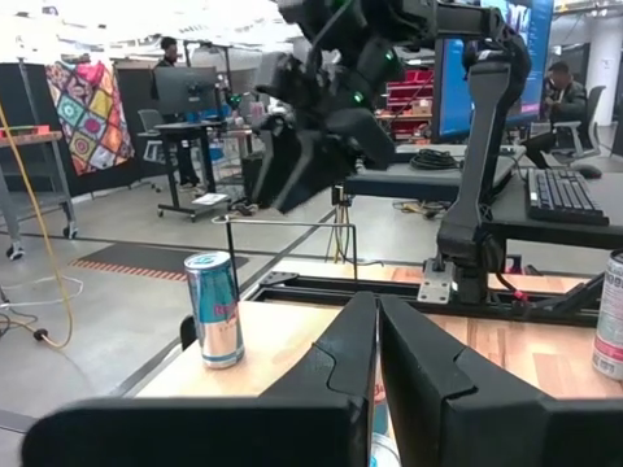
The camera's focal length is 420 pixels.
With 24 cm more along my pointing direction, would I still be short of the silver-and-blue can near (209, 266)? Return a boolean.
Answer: True
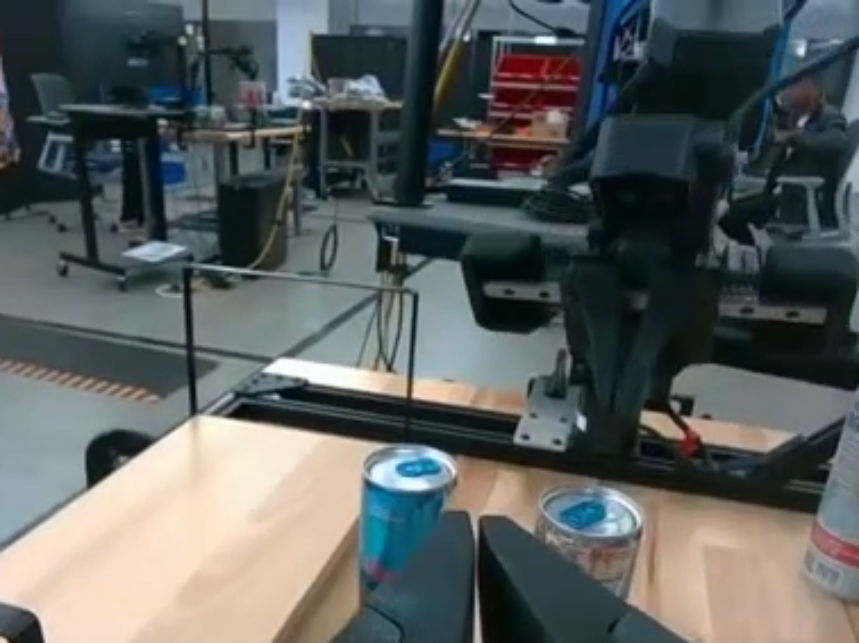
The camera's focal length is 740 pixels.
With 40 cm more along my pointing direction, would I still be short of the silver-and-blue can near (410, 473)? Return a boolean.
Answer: False
